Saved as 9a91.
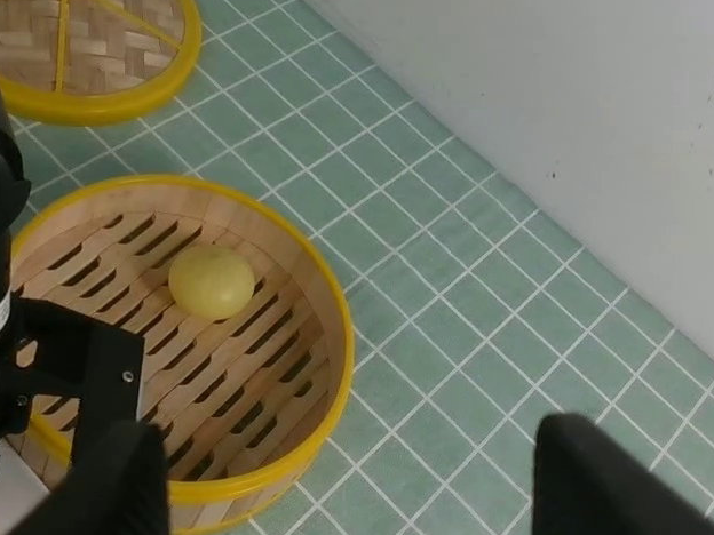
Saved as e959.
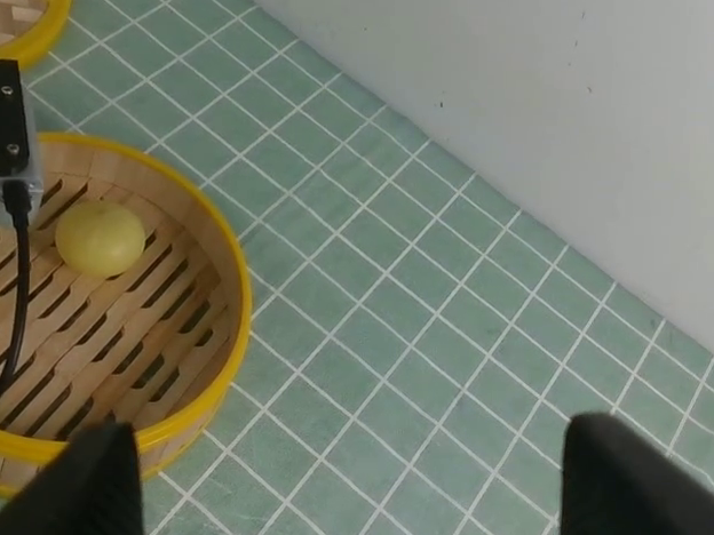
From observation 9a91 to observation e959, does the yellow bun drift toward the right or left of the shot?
Left.

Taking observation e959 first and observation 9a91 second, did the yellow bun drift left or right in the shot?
Right.

